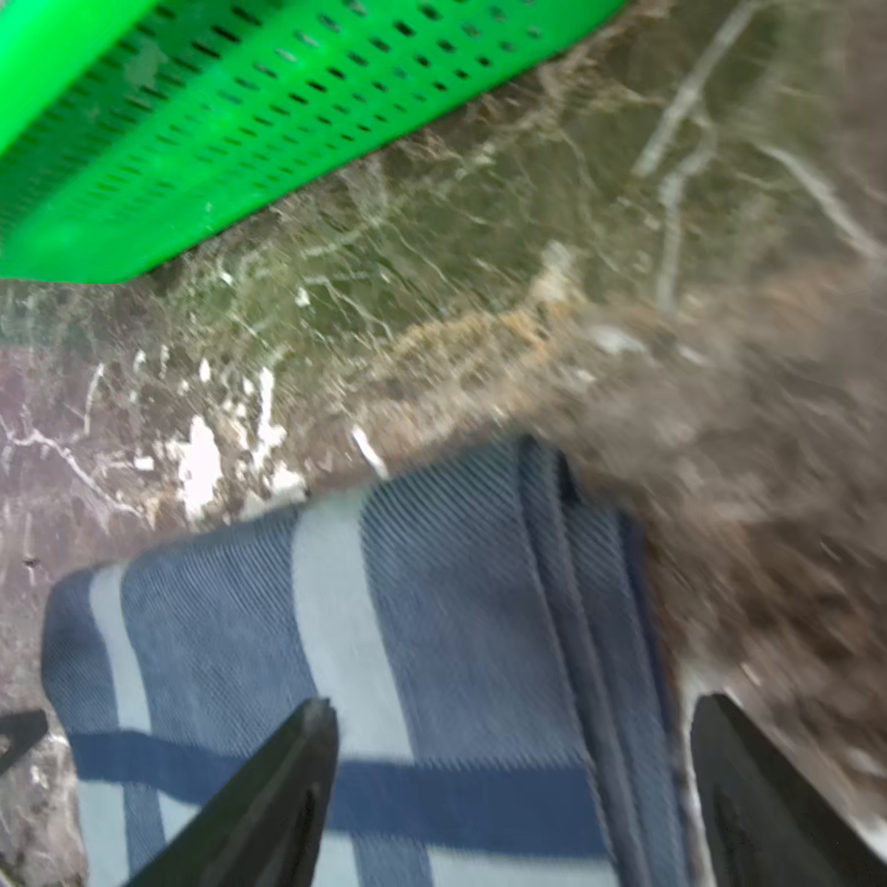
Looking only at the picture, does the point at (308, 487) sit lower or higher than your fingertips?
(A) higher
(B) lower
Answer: A
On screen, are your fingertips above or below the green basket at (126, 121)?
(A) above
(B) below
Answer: B
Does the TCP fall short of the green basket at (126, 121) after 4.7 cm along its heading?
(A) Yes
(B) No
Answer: A
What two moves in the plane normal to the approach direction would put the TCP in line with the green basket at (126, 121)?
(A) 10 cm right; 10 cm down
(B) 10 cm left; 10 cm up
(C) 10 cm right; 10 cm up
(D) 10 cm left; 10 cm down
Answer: B
